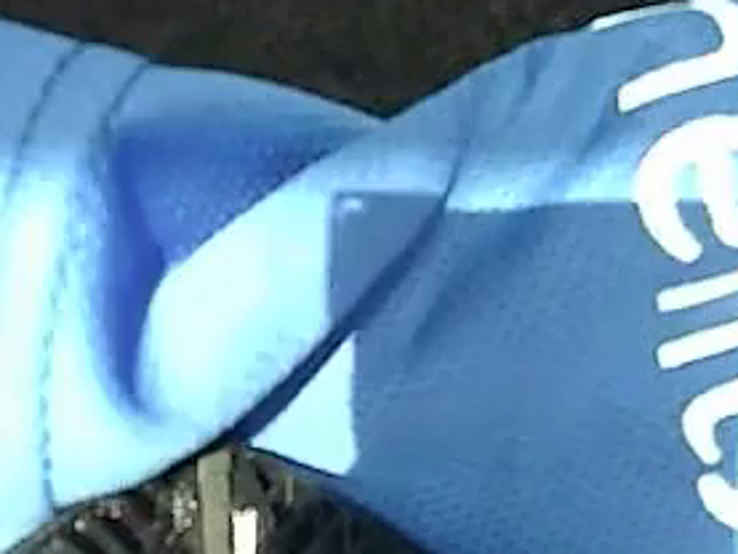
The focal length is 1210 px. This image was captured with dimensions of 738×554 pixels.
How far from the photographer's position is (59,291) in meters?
0.114

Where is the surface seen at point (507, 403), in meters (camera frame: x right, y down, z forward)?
(0.015, 0.013, 0.129)

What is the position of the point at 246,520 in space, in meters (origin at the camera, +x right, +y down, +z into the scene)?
(-0.012, 0.024, 0.121)

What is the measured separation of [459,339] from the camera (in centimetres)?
12.8

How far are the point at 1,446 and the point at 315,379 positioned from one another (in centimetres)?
3.2

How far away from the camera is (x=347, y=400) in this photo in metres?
0.127

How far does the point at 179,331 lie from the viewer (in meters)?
0.122

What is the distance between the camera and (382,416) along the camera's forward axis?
12.8 cm

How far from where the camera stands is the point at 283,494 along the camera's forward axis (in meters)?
0.119

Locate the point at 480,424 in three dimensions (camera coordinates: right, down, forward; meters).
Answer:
(0.012, 0.016, 0.129)

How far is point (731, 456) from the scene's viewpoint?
13.3cm

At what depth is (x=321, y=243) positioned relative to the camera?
0.123 m

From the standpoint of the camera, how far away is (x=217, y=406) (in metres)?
0.122
